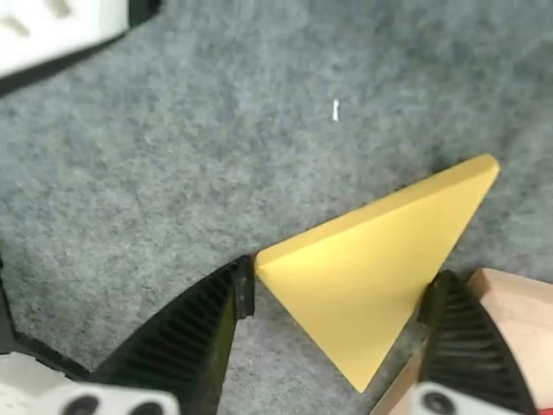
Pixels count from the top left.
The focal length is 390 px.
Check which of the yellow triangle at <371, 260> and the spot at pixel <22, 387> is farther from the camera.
The spot at pixel <22, 387>.
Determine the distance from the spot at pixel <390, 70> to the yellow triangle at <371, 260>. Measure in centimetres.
5.7 centimetres.
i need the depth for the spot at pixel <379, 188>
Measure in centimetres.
11.5 centimetres.
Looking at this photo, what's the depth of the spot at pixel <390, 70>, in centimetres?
9.6 centimetres.
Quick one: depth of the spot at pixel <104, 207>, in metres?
0.127 metres.
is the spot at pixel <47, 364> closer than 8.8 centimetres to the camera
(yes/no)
No.
